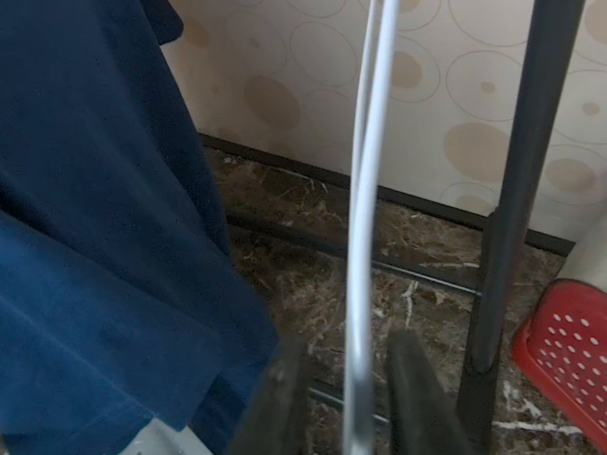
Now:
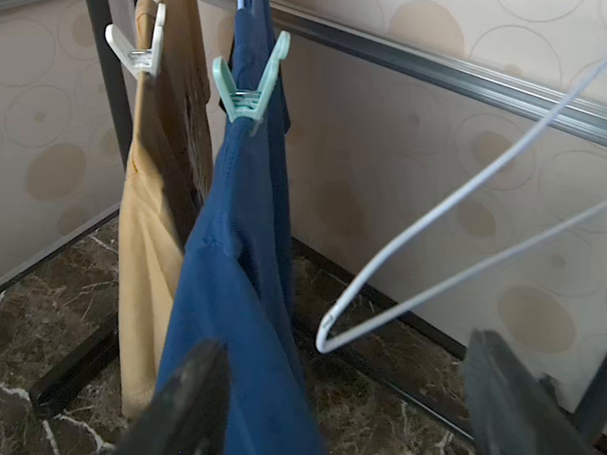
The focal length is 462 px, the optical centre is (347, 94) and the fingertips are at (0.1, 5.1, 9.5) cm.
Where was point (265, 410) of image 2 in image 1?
[89, 329]
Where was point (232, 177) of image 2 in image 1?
out of view
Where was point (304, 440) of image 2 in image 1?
[158, 344]
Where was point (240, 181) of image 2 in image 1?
out of view
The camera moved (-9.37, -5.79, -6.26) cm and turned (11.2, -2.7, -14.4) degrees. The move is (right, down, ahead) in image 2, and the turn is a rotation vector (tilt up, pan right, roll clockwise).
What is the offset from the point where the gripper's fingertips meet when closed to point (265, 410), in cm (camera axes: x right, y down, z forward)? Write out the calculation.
In image 1: (89, 329)
Lens distortion: small
Without the rotation = (89, 329) rotated by (-11.2, 2.7, 14.4) degrees = (24, 367)
Disparity in x = 24 - 265 = -241 px
Pixels from centre = 24 - 347 = -323 px
Depth = (focal length * move right - pixels from centre * move ahead) / disparity = (462 * (-9.37) - (-323) * (-6.26)) / (-241) = (-4328.94 - 2021.98) / (-241) = -6350.92 / (-241) = 26.4 cm
Right of the camera: about -4.7 cm
Down from the camera: about 16.9 cm
From the fingertips = (right, down, depth) - fingertips = (-4.7, 16.9, 26.4) - (0.1, 5.1, 9.5) = (-4.8, 11.8, 16.9) cm
Between the fingers? no
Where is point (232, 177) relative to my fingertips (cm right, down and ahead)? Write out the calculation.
In image 1: out of view, so can't triangulate
Depth: about 23.7 cm
Right of the camera: about -5.9 cm
Down from the camera: about 4.0 cm
From the fingertips = (right, down, depth) - fingertips = (-5.9, 4.0, 23.7) - (0.1, 5.1, 9.5) = (-6.0, -1.1, 14.2) cm
Between the fingers? no
